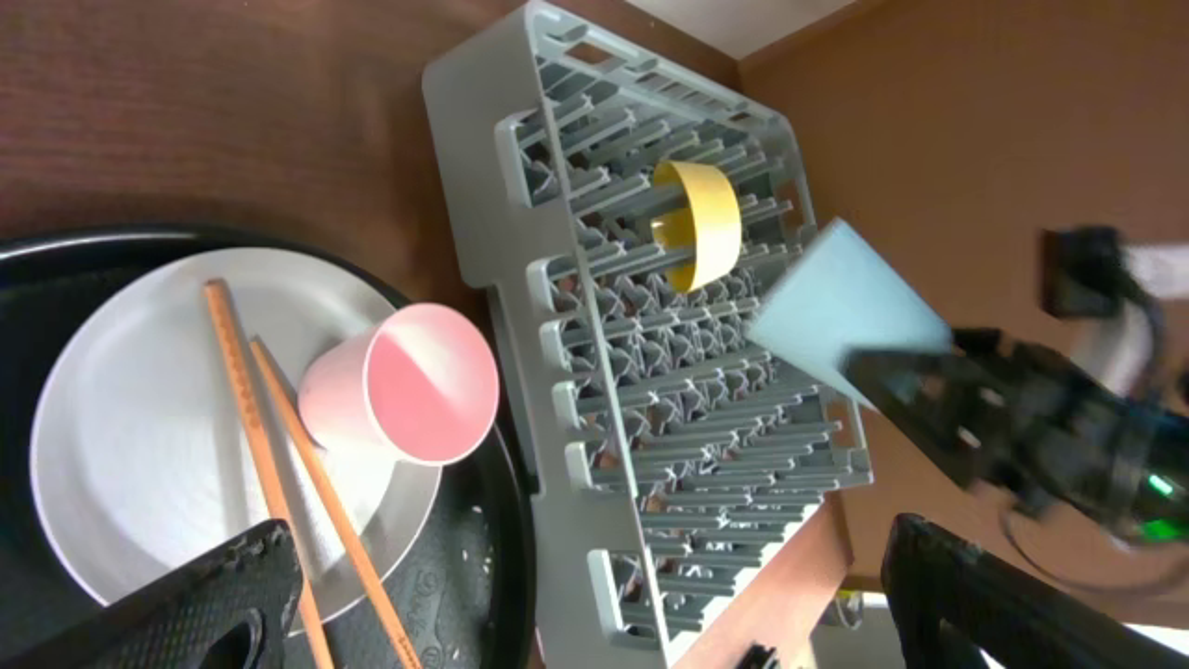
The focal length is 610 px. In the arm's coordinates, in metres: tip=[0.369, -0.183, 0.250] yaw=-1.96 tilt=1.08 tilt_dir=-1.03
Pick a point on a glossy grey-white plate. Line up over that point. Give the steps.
Glossy grey-white plate: pixel (145, 489)
Where the gripper would land: (140, 538)
Error right in the picture ≈ -0.002 m
Error up in the picture ≈ 0.021 m
Picture right, in the arm's axes = (cos(yaw), sin(yaw)) = (cos(-1.96), sin(-1.96)) = (-0.379, -0.925)
Picture up, in the arm's axes = (-sin(yaw), cos(yaw)) = (0.925, -0.379)
Move = error right * picture right + error up * picture up = -0.002 * (-0.379, -0.925) + 0.021 * (0.925, -0.379) = (0.020, -0.006) m
New position = tip + move = (0.369, -0.183) + (0.020, -0.006) = (0.389, -0.189) m
Length of the move = sqrt(0.020^2 + (-0.006)^2) = 0.021 m
Lined up before the move (within 0.02 m)? 0.021 >= 0.02, so no
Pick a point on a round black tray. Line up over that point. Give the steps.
Round black tray: pixel (459, 586)
Where the gripper would land: (140, 538)
Error right in the picture ≈ 0.175 m
Error up in the picture ≈ -0.026 m
Picture right, in the arm's axes = (cos(yaw), sin(yaw)) = (cos(-1.96), sin(-1.96)) = (-0.379, -0.925)
Picture up, in the arm's axes = (-sin(yaw), cos(yaw)) = (0.925, -0.379)
Move = error right * picture right + error up * picture up = 0.175 * (-0.379, -0.925) + (-0.026) * (0.925, -0.379) = (-0.090, -0.152) m
New position = tip + move = (0.369, -0.183) + (-0.090, -0.152) = (0.279, -0.335) m
Length of the move = sqrt((-0.090)^2 + (-0.152)^2) = 0.177 m
Lined up before the move (within 0.02 m)? 0.177 >= 0.02, so no
